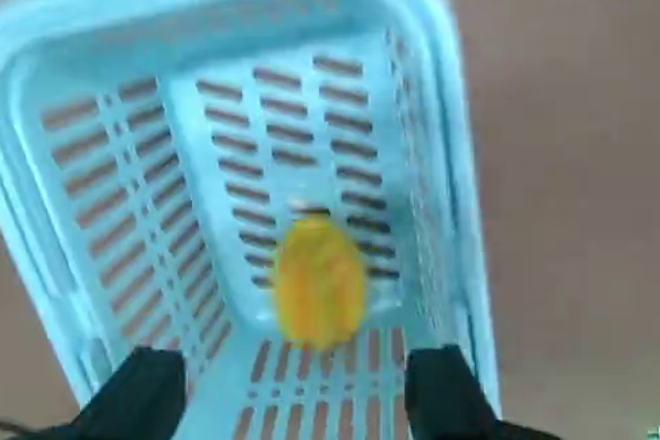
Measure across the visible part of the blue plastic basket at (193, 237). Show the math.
True size ≈ 23.5 cm
Edges: (12, 259), (479, 204)
Size in pixels = √((479 - 12)² + (259 - 204)²) = 470 px
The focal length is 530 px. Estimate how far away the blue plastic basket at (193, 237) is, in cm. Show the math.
Distance from the camera = focal length × true size / size in pixels = 530 × 23.5 / 470 = 26.5 cm
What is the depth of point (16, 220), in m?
0.26
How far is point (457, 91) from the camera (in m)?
0.22
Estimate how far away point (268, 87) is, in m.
0.40
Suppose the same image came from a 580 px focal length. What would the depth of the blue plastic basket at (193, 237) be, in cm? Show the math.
Distance from the camera = focal length × true size / size in pixels = 580 × 23.5 / 470 = 29.0 cm
